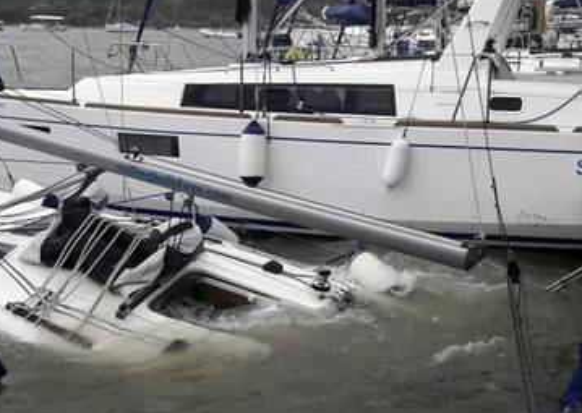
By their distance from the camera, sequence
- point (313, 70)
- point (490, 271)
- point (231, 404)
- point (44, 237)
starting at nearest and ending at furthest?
1. point (231, 404)
2. point (44, 237)
3. point (490, 271)
4. point (313, 70)

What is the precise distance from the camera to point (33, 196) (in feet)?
22.9

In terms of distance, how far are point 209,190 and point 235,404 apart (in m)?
1.41

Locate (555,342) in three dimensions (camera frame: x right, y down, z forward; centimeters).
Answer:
(200, 104, 697)

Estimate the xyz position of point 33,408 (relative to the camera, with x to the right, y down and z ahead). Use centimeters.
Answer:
(-165, 130, 548)

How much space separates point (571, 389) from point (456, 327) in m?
1.52

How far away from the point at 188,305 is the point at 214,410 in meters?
1.32

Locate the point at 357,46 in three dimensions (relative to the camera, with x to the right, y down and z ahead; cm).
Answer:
(149, -366, 2046)

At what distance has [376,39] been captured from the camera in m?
13.1

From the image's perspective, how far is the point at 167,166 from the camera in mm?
5679

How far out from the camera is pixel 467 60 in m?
9.71

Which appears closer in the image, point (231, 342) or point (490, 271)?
point (231, 342)

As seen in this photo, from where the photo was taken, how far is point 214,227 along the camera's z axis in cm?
788

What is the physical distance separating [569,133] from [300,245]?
308cm

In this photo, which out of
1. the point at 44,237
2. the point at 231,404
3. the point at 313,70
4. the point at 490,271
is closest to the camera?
the point at 231,404

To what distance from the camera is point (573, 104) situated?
9.37 meters

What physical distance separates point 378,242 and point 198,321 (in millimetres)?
2027

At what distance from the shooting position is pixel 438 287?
26.1 ft

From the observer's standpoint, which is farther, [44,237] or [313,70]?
[313,70]

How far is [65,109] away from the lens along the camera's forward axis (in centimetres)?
1033

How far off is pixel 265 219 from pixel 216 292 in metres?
3.44

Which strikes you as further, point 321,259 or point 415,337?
point 321,259

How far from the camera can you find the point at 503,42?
9815 mm
